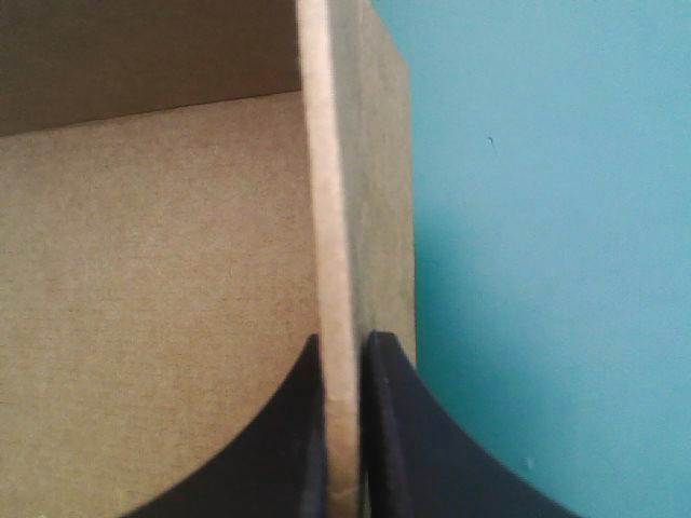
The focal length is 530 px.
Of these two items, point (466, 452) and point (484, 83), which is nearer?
point (466, 452)

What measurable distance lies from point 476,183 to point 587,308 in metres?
0.087

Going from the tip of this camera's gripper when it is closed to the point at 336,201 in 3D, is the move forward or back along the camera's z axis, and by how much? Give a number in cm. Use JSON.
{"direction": "back", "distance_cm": 3.5}

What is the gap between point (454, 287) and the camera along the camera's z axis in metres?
0.292

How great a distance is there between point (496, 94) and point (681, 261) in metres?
0.131

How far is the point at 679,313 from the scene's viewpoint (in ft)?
0.858

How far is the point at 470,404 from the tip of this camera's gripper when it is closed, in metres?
0.176

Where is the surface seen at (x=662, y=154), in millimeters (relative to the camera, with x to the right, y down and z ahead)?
(165, -41, 280)

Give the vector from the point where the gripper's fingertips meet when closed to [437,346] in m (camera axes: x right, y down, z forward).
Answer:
(0.049, 0.029, 0.165)

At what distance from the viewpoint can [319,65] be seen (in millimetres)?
86

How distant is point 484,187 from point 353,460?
0.236 meters

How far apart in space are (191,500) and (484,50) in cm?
31.0

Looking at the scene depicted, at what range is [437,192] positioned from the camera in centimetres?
30.5

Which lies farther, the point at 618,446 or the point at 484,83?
the point at 484,83

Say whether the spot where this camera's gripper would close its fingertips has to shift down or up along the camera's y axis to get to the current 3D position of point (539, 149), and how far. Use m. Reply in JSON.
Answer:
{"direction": "up", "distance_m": 0.079}

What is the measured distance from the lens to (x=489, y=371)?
0.911ft

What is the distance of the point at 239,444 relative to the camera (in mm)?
76

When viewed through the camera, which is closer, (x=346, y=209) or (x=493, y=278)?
(x=346, y=209)

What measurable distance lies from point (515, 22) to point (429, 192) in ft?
0.377

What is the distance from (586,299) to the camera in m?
0.273

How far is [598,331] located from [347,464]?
223 millimetres

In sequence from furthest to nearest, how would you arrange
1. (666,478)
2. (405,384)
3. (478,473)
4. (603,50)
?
(603,50), (666,478), (405,384), (478,473)

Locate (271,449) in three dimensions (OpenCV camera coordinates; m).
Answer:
(-0.010, 0.030, 0.075)

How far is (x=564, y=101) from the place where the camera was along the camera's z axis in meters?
0.300

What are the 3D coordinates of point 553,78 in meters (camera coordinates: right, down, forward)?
(0.118, -0.088, 0.304)

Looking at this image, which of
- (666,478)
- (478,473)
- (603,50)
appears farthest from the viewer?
(603,50)

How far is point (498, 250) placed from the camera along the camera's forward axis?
11.41 inches
